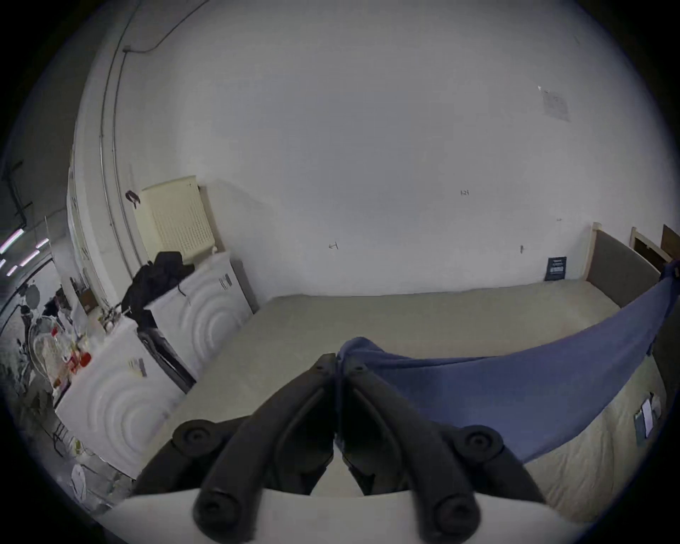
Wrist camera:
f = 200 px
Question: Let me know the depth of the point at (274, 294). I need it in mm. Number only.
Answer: 1223

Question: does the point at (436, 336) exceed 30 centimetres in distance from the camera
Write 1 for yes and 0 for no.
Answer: 1

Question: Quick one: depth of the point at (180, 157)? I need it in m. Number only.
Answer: 0.926

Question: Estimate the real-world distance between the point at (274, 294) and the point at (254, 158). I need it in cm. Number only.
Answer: 80.7

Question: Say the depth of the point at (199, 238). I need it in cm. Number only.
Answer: 94.8

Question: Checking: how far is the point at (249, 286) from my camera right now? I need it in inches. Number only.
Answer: 49.2

